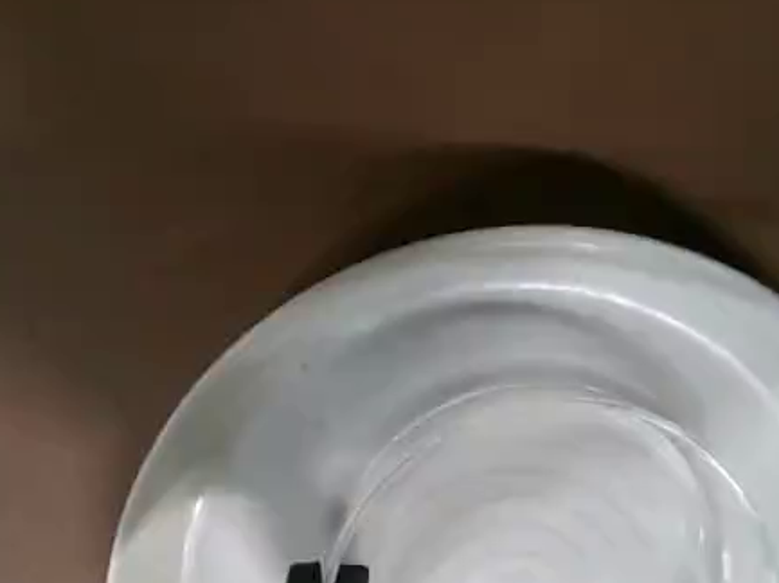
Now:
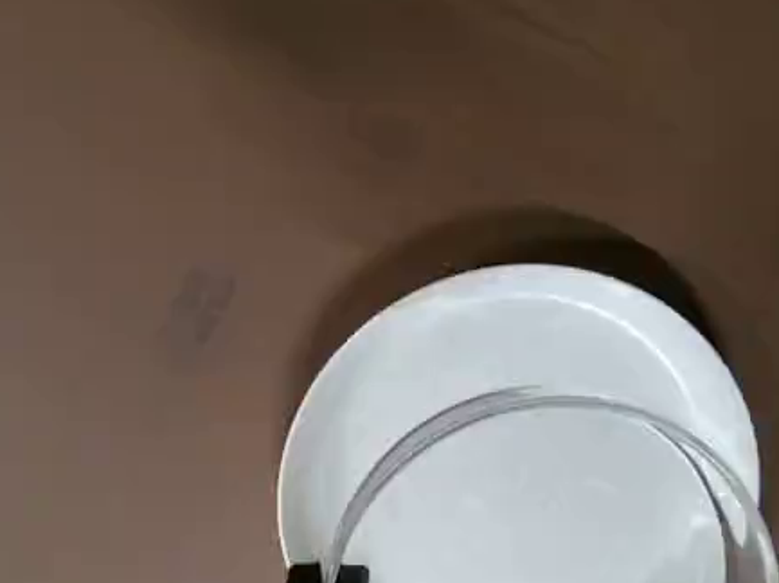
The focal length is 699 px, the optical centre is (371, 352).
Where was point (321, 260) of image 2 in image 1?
[69, 386]
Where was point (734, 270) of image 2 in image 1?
[720, 127]
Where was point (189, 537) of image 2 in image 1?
out of view
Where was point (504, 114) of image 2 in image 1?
[238, 46]
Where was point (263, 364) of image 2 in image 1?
[60, 571]
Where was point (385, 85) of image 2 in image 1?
[39, 85]
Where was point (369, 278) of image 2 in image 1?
[152, 382]
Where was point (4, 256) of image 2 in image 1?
out of view
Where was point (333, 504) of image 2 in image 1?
out of view
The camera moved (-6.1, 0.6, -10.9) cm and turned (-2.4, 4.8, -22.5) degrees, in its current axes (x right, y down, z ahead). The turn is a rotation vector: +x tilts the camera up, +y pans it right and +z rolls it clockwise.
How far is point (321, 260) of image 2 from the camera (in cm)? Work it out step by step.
Match in image 1: (69, 386)
Lens distortion: small
With the camera's turn undone = (69, 386) rotated by (2.4, -4.8, 22.5) degrees = (14, 223)
Parallax in x = 14 - 321 = -307 px
Pixels from centre = 14 - 371 = -357 px
Depth = (focal length * move right - pixels from centre * move ahead) / parallax = (699 * (-6.1) - (-357) * (-10.9)) / (-307) = (-4263.9 - 3891.3) / (-307) = -8155.2 / (-307) = 26.6 cm
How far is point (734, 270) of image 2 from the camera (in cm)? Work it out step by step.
Match in image 1: (720, 127)
Lens distortion: small
With the camera's turn undone = (720, 127) rotated by (2.4, -4.8, 22.5) degrees = (716, 241)
Parallax in y = 241 - 270 = -29 px
Pixels from centre = 241 - 352 = -111 px
Depth = (focal length * move down - pixels from centre * move ahead) / parallax = (699 * 0.6 - (-111) * (-10.9)) / (-29) = (419.4 - 1209.9) / (-29) = -790.5 / (-29) = 27.3 cm
